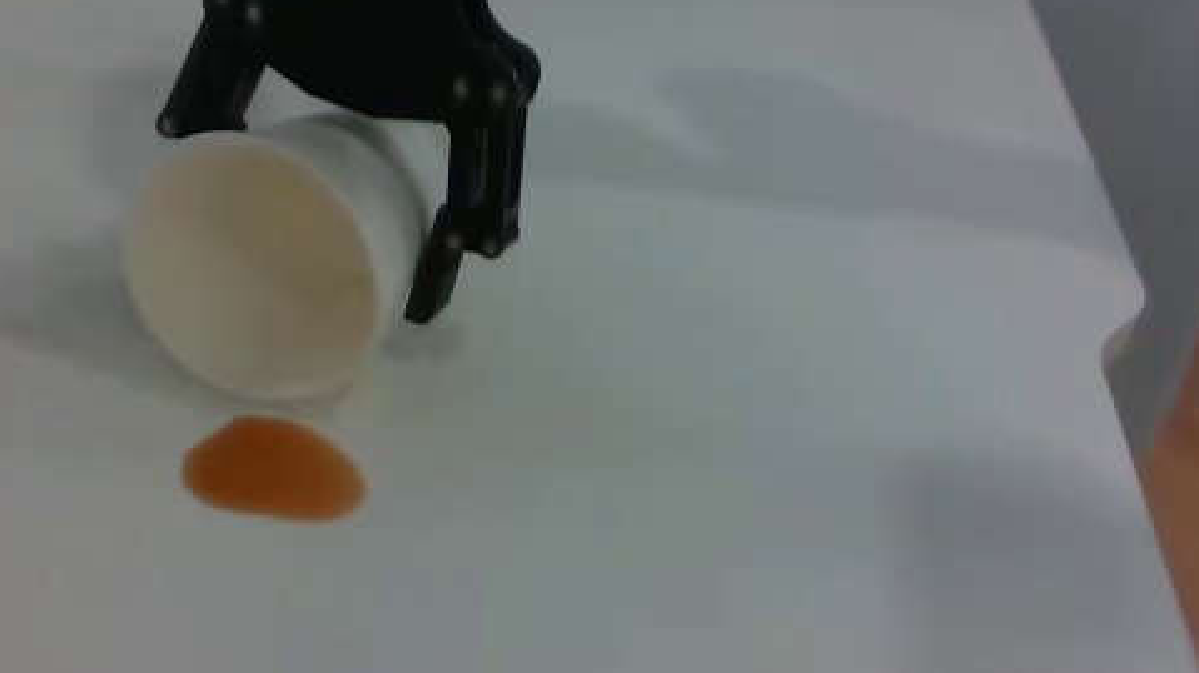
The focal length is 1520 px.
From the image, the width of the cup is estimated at 8.0 centimetres.
